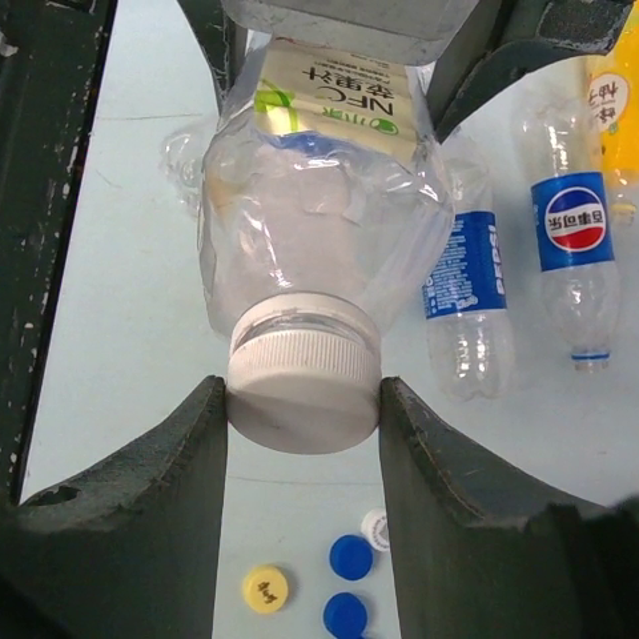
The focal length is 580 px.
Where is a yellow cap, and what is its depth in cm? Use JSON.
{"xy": [266, 586], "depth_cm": 38.9}
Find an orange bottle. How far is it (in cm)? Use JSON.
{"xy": [634, 93], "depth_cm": 49.7}
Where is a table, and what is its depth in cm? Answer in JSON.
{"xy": [139, 306], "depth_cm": 39.5}
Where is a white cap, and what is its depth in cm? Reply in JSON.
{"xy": [302, 380], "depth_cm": 13.7}
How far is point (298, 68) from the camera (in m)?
0.19
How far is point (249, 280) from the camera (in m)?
0.15
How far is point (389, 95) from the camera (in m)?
0.19
